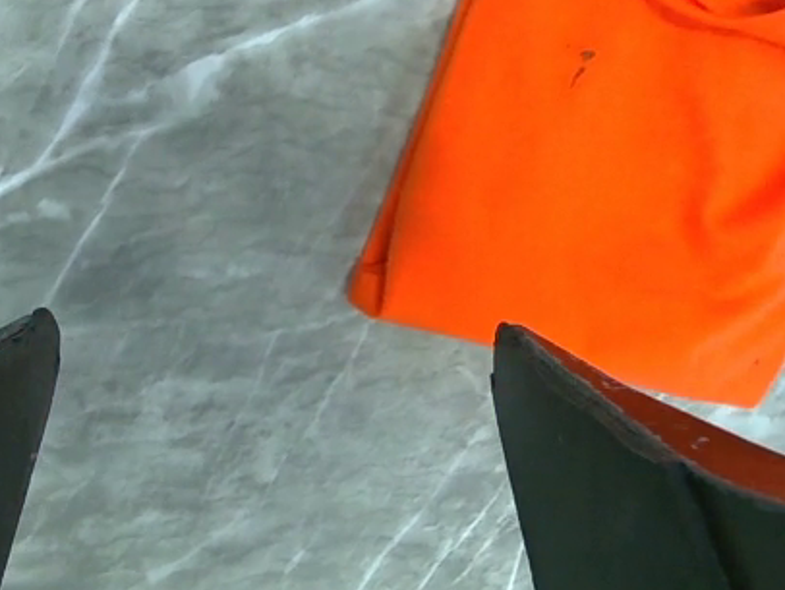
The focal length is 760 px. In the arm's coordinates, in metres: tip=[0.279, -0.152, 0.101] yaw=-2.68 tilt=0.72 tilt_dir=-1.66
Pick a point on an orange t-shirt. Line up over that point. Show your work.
Orange t-shirt: pixel (654, 147)
Going straight down, the gripper lands at: (160, 228)
Gap right in the image ≈ 0.173 m
Gap up in the image ≈ 0.019 m
Image right, in the arm's axes = (cos(yaw), sin(yaw)) = (cos(-2.68), sin(-2.68)) = (-0.895, -0.445)
Image up, in the arm's axes = (-sin(yaw), cos(yaw)) = (0.445, -0.895)
Move = gap right × image right + gap up × image up = 0.173 × (-0.895, -0.445) + 0.019 × (0.445, -0.895) = (-0.146, -0.094) m
Goal = tip + move = (0.279, -0.152) + (-0.146, -0.094) = (0.133, -0.246) m
Distance to move = √((-0.146)² + (-0.094)²) = 0.174 m
Lined up to begin with (within 0.02 m)? 0.174 ≥ 0.02, so no
